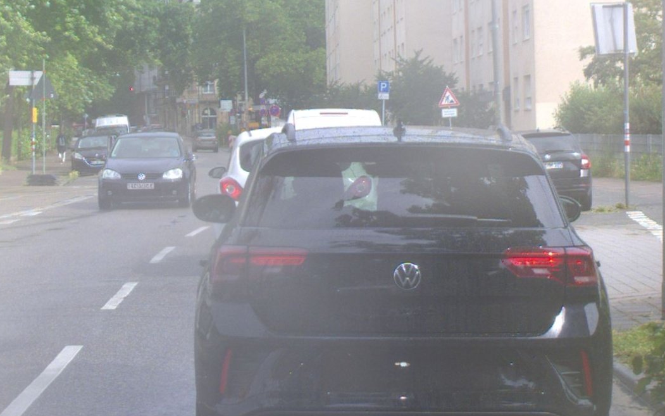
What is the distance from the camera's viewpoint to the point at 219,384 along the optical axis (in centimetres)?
876

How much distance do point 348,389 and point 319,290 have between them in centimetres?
41

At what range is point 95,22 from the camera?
216ft

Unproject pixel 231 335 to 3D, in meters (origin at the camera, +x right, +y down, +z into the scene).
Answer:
(-0.41, 0.51, 8.78)

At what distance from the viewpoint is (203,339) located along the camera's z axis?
28.7 ft

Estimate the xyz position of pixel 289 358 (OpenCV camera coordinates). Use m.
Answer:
(-0.17, 0.60, 8.76)

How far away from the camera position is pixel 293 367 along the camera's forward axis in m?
8.77

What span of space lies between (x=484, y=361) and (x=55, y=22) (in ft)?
193

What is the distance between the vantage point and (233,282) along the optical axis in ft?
28.9

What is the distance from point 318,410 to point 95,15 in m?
57.8

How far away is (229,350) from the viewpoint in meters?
8.78

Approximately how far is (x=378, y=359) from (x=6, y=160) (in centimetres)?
6953

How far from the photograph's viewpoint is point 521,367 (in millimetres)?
8334

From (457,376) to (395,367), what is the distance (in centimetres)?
25

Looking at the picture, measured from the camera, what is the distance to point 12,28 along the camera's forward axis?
64.3 m

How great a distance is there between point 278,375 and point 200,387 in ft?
1.06

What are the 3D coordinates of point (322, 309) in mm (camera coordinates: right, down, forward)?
(-42, 408, 8802)

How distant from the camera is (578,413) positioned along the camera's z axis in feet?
28.6
